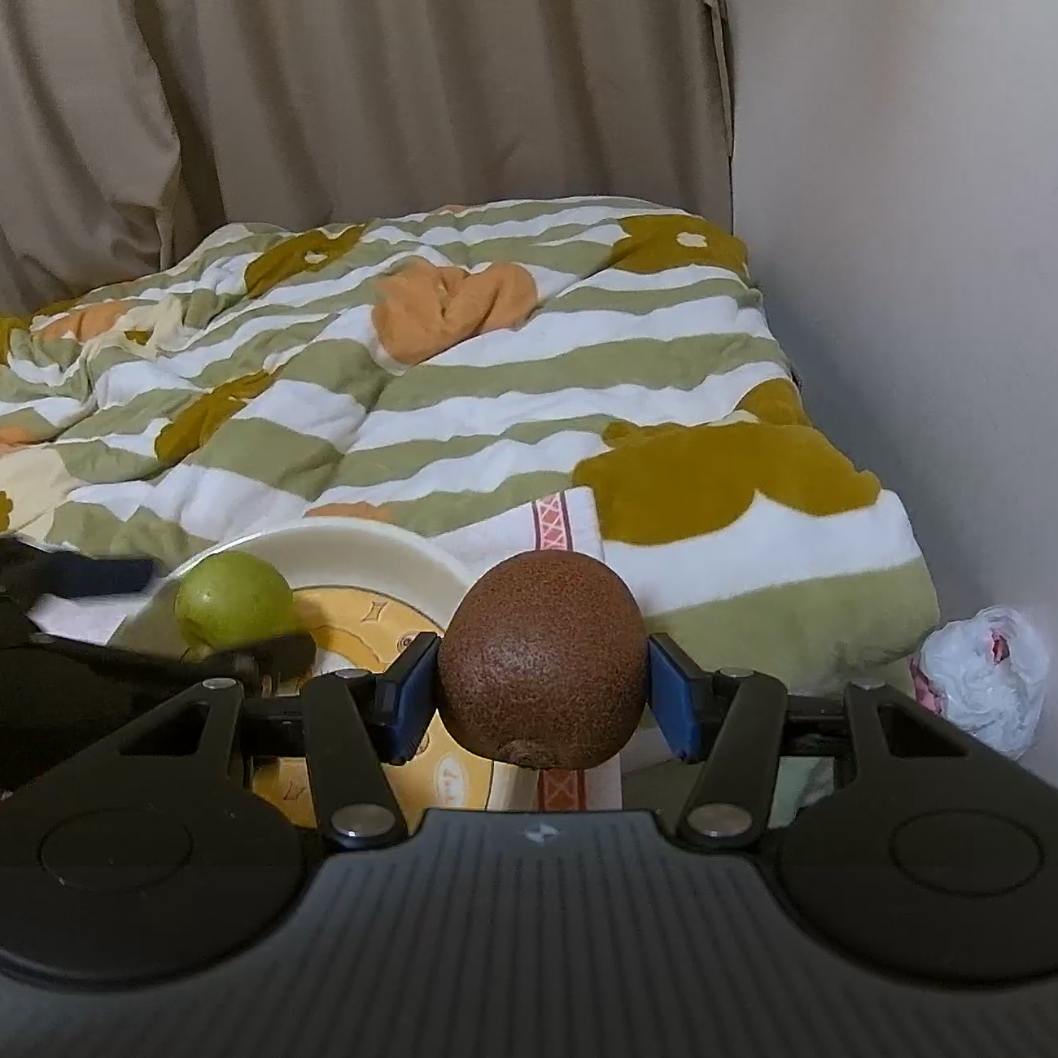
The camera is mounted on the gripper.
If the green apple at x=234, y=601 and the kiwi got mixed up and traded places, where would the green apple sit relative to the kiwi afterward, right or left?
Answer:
right
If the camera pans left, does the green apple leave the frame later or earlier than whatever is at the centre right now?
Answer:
later
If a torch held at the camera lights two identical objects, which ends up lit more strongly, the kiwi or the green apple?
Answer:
the kiwi
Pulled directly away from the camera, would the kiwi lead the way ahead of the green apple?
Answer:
no
